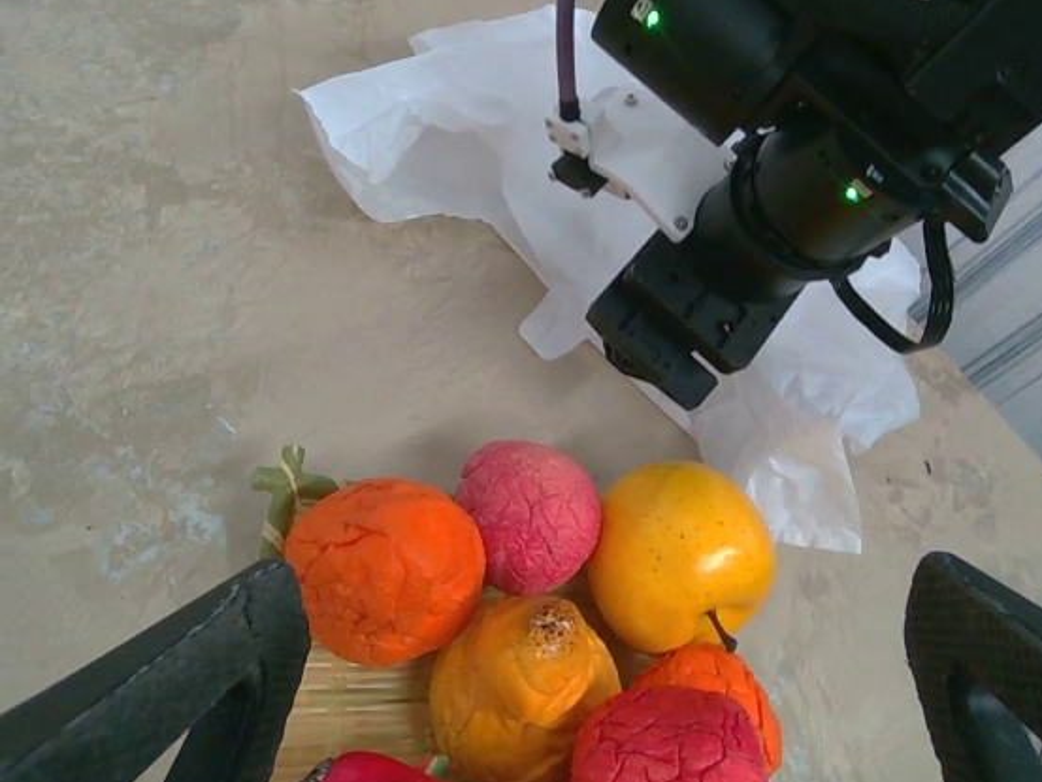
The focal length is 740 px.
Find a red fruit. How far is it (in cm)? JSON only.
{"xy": [671, 739], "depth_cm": 21.6}
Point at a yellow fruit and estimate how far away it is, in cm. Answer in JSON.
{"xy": [684, 551], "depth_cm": 28.1}
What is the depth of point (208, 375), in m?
0.31
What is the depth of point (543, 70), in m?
0.48
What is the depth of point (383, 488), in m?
0.25
